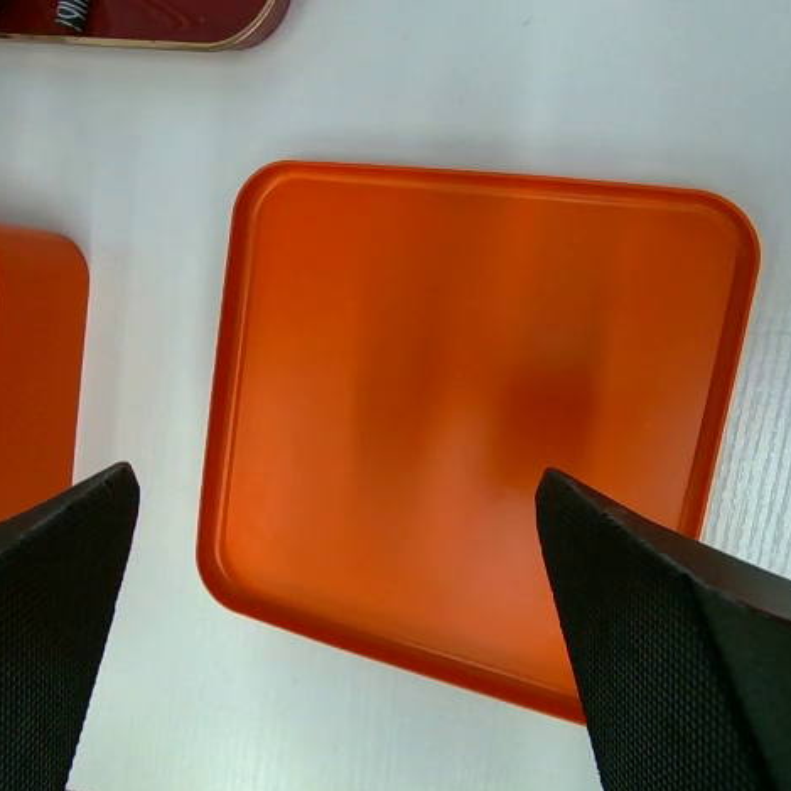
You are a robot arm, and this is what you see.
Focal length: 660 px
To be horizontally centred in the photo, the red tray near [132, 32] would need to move right.
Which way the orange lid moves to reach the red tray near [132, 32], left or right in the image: left.
